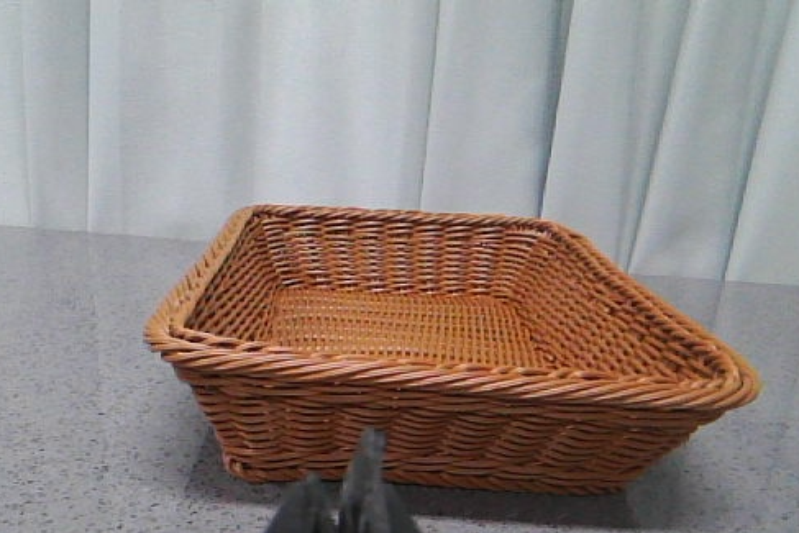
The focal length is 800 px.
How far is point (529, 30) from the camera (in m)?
0.714
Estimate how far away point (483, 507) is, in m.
0.334
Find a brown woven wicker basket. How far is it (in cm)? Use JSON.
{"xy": [455, 369], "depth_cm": 29.5}
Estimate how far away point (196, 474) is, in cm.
34.3
